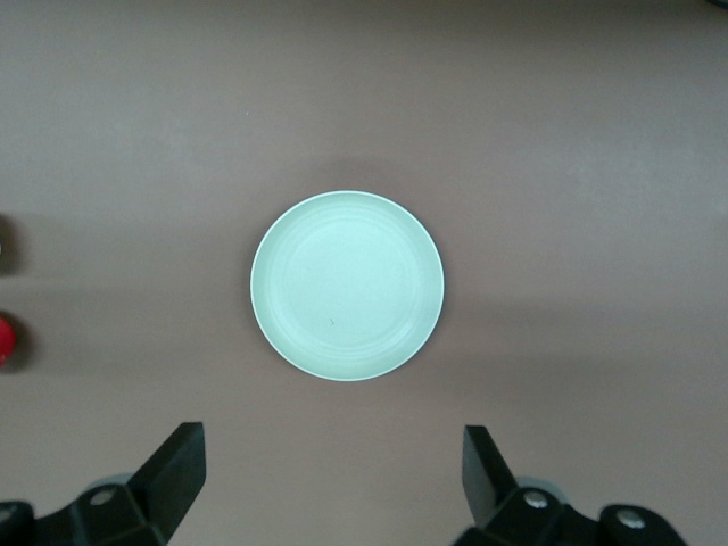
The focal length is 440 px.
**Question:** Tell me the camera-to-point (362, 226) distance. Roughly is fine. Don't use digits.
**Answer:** Five hundred twenty-one millimetres.

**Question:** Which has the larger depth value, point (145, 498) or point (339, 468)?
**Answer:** Point (339, 468).

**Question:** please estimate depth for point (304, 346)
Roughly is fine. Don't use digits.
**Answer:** Five hundred thirty-two millimetres.

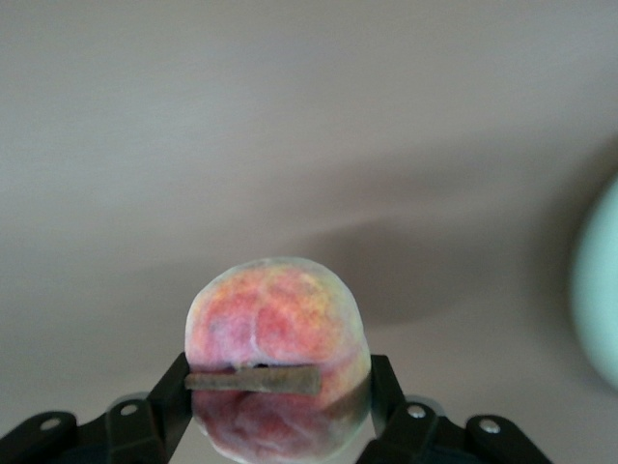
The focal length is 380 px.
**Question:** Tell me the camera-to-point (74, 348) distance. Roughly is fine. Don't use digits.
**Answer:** Two hundred eighty-six millimetres.

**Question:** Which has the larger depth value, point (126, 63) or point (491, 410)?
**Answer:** Point (491, 410).

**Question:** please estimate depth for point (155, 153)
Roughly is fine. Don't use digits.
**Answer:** Two hundred fifty-four millimetres.

